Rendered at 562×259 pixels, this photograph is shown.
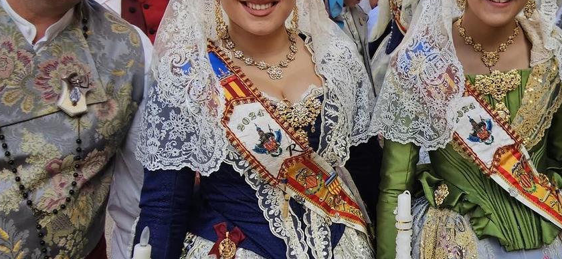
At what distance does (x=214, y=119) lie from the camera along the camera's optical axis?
178cm

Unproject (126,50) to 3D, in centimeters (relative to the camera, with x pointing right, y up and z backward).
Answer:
(-48, 26, -192)

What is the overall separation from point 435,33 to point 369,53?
2847 mm

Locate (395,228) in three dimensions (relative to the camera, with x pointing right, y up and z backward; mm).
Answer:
(400, -340, -1804)

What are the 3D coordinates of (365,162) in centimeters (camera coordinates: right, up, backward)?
(37, -14, -227)

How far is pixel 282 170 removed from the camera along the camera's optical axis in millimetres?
1826

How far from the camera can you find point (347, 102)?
6.25 feet

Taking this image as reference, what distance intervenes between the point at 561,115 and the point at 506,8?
1.67ft

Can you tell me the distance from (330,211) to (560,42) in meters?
1.08

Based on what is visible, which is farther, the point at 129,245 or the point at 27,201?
the point at 129,245

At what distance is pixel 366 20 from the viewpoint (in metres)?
5.19

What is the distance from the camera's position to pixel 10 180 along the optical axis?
1.72 m

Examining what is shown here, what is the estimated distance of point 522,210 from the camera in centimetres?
176

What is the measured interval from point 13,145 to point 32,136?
0.05m

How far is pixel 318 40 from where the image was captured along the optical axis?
81.3 inches

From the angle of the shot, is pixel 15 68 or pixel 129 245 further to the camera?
pixel 129 245

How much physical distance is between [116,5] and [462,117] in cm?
290

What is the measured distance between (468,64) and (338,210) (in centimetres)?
71

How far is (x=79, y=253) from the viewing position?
187 cm

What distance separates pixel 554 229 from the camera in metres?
1.72
